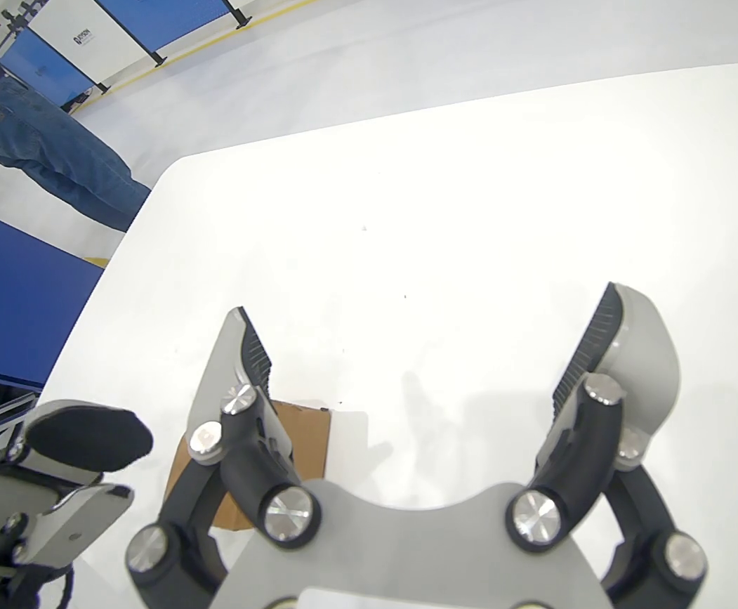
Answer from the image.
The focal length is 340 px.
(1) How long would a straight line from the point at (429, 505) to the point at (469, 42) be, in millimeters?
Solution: about 1982 millimeters
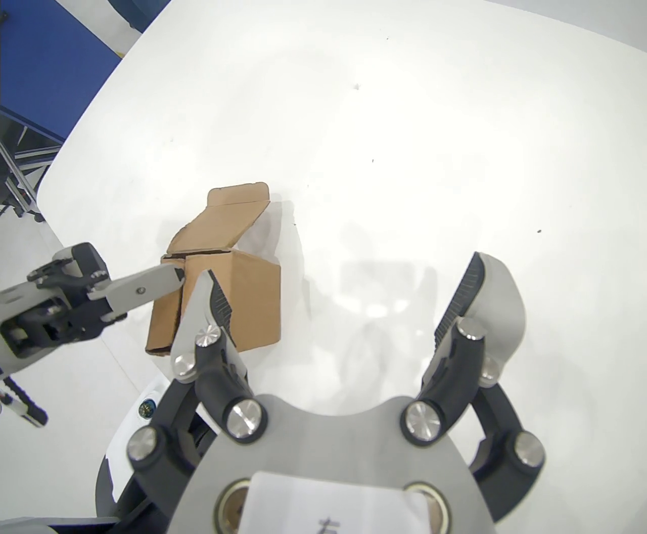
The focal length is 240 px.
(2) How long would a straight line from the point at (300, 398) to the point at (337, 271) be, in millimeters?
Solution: about 126 millimeters
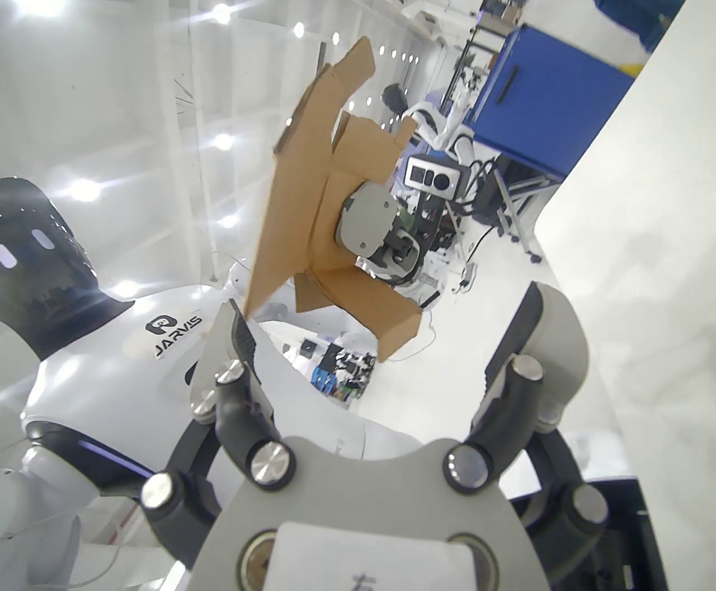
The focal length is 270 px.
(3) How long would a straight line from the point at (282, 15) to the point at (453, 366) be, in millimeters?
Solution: about 5492 millimeters
